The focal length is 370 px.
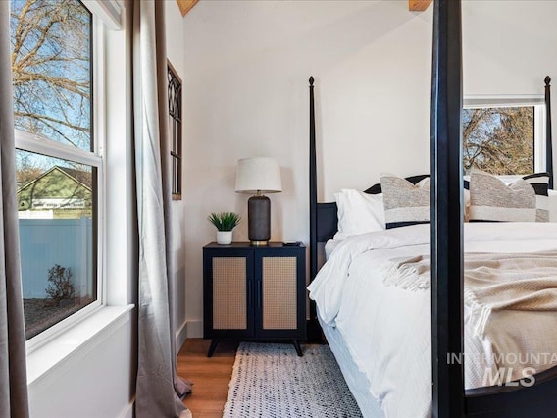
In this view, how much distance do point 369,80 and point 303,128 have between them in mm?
681

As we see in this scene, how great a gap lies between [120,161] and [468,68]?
294 cm

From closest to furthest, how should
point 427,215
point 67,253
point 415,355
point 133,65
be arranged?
1. point 415,355
2. point 67,253
3. point 133,65
4. point 427,215

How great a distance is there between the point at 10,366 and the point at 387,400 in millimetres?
966

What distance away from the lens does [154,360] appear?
1.68m

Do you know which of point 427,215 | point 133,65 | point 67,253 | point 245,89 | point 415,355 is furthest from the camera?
point 245,89

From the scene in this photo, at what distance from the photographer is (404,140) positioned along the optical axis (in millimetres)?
3093

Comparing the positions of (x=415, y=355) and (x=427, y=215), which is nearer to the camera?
(x=415, y=355)

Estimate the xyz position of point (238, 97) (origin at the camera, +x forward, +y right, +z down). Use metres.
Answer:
(3.00, -0.33, -0.91)

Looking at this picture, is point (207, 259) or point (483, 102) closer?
point (207, 259)

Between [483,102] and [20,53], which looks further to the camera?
[483,102]

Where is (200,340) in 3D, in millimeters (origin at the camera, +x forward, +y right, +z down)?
(2861, -613, 1034)

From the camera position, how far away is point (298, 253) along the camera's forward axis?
2.60m

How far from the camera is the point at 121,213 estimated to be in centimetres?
166

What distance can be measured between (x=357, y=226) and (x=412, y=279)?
4.85ft

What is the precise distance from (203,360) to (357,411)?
43.4 inches

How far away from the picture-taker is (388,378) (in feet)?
3.62

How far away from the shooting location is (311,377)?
2210 millimetres

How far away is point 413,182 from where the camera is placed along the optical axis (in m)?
2.98

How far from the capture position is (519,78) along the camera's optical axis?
3.17 m

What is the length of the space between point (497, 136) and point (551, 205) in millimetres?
787

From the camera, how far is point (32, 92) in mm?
1183

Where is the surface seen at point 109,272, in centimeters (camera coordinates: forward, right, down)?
(165, -77, 29)
